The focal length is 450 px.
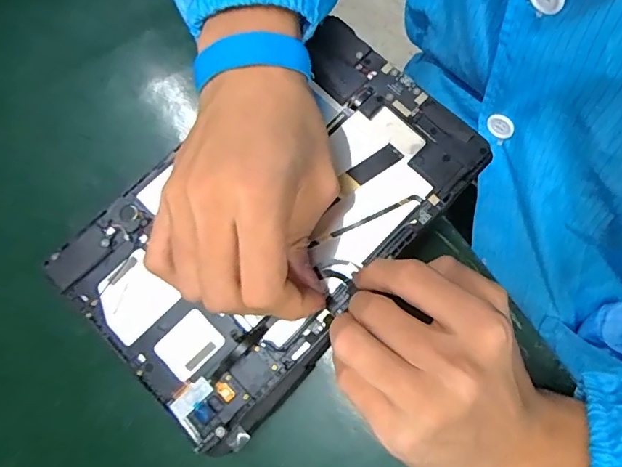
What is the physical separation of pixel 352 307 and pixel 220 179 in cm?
9.5

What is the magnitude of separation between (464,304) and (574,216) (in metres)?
0.169

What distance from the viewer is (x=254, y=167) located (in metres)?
0.220

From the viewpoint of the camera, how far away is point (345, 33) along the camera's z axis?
0.986 feet

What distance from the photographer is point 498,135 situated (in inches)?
12.09

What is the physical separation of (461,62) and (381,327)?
199 mm

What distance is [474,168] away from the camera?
0.272 metres

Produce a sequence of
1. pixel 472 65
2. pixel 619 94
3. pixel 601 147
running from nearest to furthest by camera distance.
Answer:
1. pixel 619 94
2. pixel 601 147
3. pixel 472 65

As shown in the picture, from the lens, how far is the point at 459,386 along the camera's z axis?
0.185 metres

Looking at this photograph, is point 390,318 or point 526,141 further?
point 526,141

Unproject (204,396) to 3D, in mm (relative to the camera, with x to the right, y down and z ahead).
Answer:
(-57, 90, 273)

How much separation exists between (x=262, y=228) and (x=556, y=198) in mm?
222

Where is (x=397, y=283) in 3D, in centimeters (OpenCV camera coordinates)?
(4.3, 2.5, 22.3)

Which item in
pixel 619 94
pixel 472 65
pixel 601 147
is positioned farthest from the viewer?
pixel 472 65

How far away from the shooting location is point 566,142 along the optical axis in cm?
27.0

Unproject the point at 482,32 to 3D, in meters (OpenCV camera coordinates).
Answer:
(0.105, -0.124, 0.260)

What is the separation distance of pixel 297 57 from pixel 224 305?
0.467 feet

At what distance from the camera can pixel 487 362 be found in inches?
7.41

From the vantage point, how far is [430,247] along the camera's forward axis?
11.58 inches

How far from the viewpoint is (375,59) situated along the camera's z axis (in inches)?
11.63

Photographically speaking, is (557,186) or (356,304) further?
(557,186)

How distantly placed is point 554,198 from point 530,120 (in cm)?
6.7

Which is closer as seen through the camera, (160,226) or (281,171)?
(281,171)
